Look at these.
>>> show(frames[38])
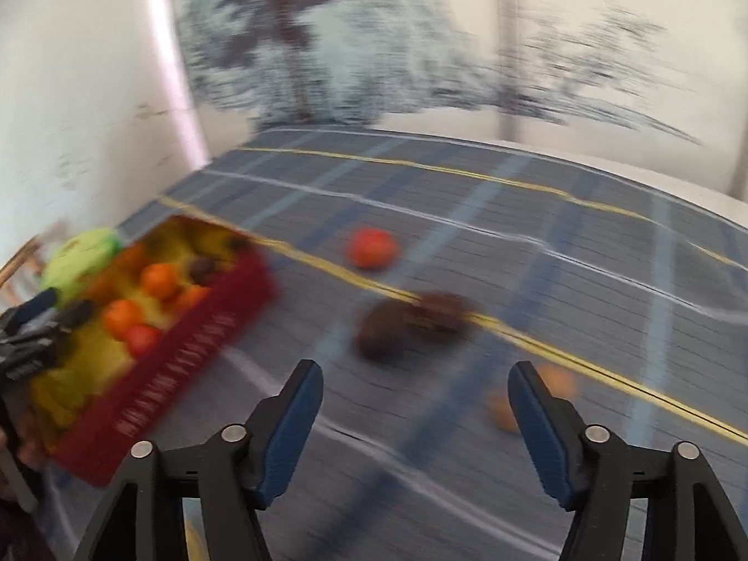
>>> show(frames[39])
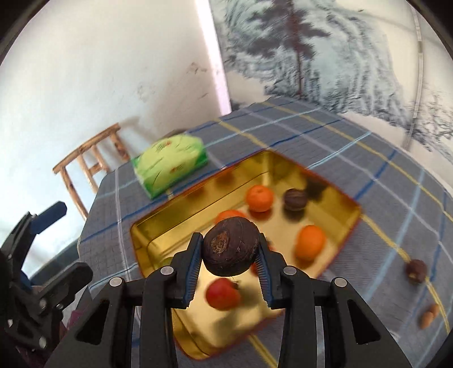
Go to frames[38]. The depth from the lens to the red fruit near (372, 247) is 264mm.
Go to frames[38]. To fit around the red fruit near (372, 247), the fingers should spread 40mm.
